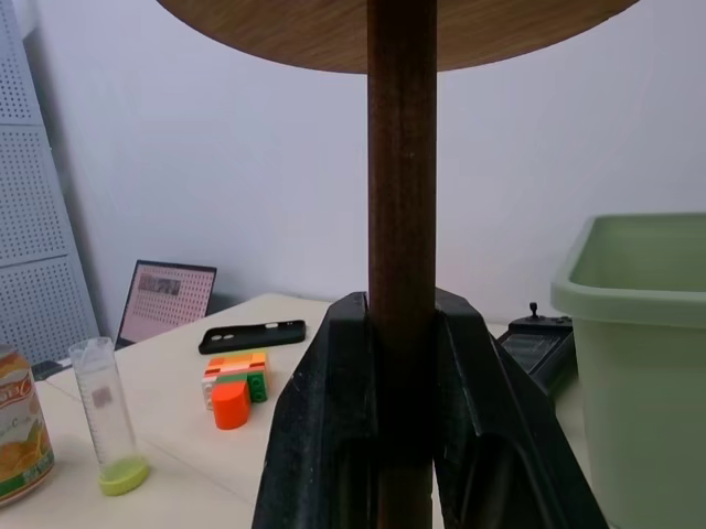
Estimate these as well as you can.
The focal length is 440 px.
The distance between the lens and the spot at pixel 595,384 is 22.7 centimeters.
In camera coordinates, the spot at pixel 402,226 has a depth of 7.3 centimeters.
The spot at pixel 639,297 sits 19.6 centimeters from the camera.
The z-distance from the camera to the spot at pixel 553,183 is 51.2 centimeters.
